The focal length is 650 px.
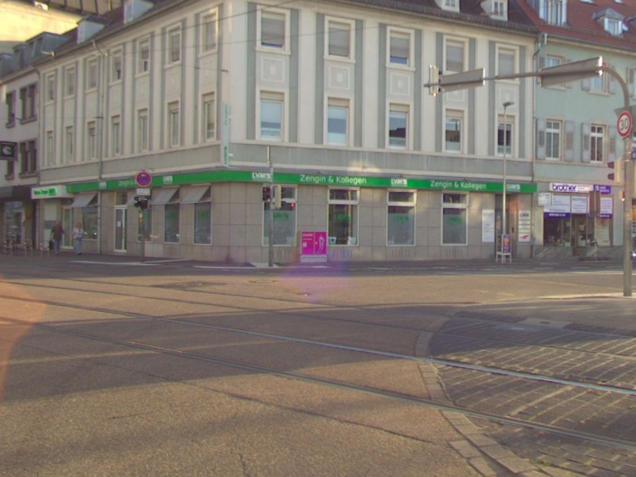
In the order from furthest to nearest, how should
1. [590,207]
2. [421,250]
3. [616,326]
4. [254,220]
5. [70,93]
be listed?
[70,93], [590,207], [421,250], [254,220], [616,326]

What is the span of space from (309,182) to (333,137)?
2.57 meters

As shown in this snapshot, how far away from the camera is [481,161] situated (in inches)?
1201

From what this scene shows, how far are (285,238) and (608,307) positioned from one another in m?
17.7

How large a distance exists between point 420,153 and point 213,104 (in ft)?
30.9

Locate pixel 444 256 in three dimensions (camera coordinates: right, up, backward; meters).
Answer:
(6.00, -0.85, -30.04)

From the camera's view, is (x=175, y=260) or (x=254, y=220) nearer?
(x=254, y=220)

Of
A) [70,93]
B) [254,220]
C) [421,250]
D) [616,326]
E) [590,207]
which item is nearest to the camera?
[616,326]

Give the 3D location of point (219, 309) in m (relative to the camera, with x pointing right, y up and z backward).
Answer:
(-1.63, -1.17, -11.39)

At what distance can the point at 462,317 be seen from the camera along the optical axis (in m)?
10.4

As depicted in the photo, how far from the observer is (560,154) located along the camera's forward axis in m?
32.1

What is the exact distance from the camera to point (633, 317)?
32.9ft

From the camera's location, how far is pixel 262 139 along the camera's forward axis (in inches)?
1090

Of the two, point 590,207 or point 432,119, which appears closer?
point 432,119

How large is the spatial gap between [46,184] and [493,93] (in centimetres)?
2724

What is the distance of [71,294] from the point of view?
1432 cm

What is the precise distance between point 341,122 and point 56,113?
1806 centimetres

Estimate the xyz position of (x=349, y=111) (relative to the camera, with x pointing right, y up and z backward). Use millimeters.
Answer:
(1438, 5459, -28639)

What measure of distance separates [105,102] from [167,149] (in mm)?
7181

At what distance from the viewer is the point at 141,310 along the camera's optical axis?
1125cm

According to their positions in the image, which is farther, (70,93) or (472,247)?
(70,93)

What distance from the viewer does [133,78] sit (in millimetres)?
33456

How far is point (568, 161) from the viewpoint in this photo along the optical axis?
1262 inches
